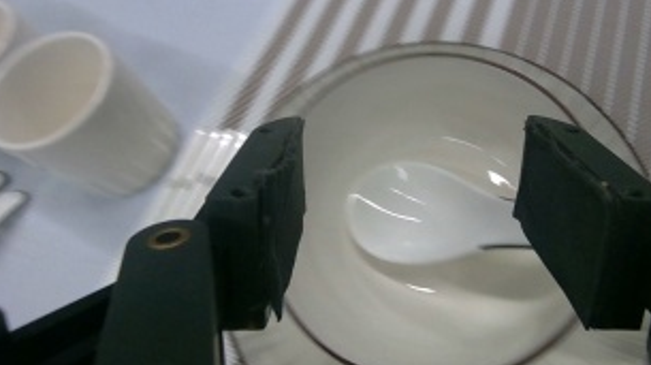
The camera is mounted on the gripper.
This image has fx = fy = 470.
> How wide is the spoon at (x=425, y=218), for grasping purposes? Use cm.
About 4.0 cm
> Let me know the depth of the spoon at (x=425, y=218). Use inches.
About 7.4 in
